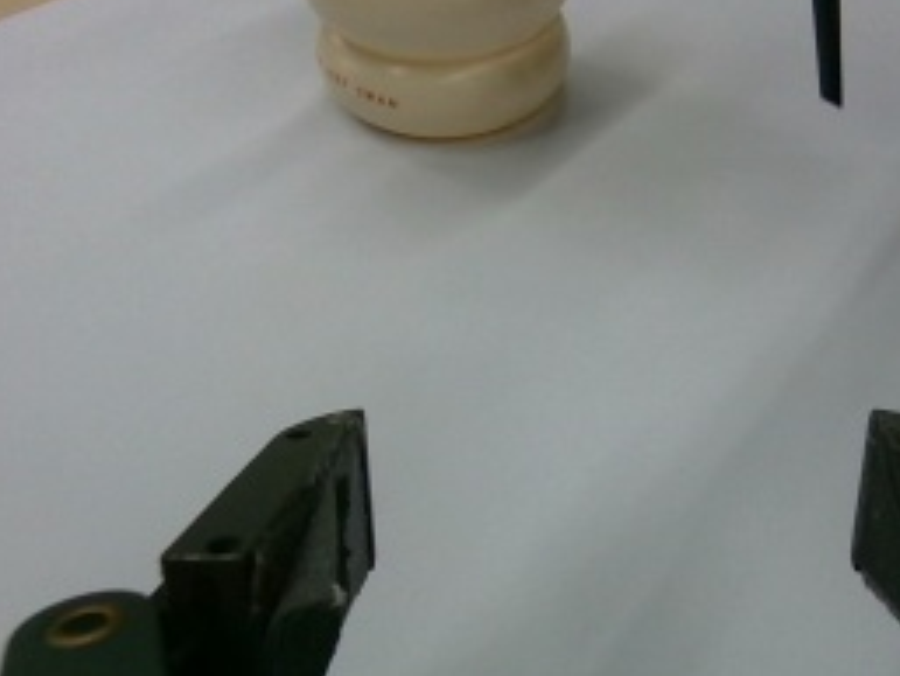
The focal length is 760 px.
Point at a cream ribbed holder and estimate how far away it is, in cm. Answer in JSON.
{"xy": [442, 57], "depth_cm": 26.9}
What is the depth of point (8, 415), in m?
0.214
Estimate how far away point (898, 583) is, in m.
0.090
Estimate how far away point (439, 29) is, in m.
0.259
